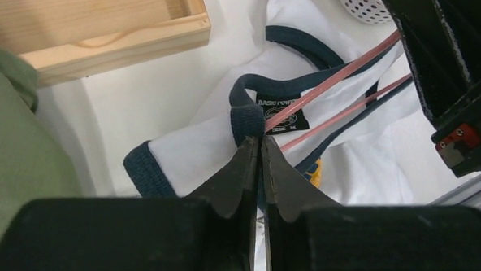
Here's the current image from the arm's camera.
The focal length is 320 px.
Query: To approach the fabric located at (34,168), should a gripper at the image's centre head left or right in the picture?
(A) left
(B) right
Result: (A) left
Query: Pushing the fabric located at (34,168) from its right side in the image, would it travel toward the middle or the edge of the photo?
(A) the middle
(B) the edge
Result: (B) the edge
